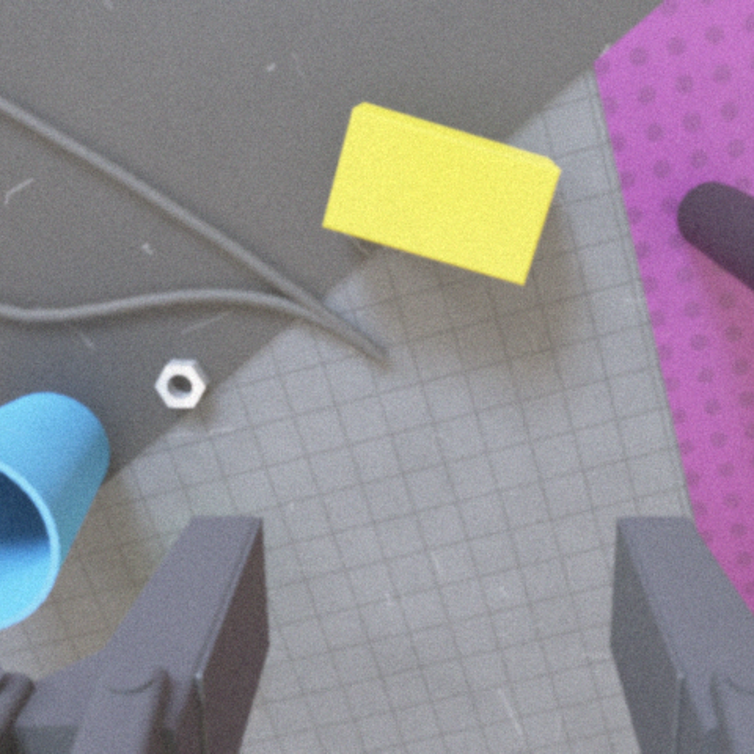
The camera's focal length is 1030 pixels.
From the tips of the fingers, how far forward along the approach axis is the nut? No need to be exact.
31 cm

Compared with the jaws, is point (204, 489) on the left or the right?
left

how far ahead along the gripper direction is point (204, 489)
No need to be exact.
32 cm

